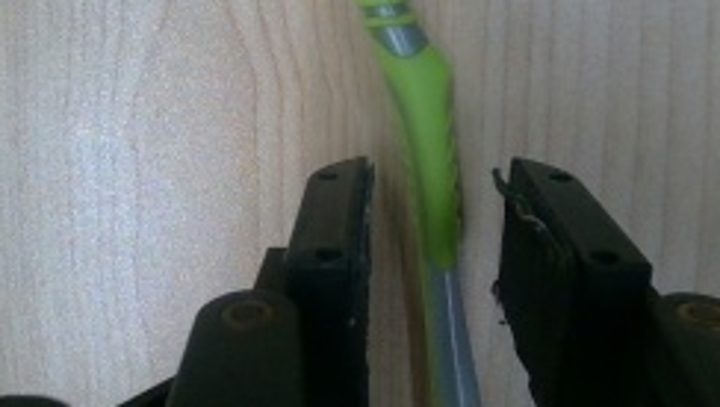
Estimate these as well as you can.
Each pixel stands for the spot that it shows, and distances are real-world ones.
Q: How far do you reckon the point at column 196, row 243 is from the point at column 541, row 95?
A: 0.069 m
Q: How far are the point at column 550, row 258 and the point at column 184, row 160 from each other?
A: 0.068 m
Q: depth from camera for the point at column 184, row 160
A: 0.116 m
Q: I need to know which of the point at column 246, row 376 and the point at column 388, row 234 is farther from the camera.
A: the point at column 388, row 234
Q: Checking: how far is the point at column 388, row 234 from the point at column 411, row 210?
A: 0.006 m
